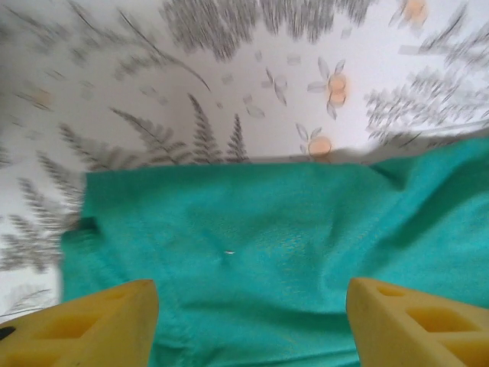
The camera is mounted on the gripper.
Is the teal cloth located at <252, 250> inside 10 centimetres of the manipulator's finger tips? yep
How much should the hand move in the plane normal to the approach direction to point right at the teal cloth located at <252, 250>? 0.1 centimetres right, 2.8 centimetres down
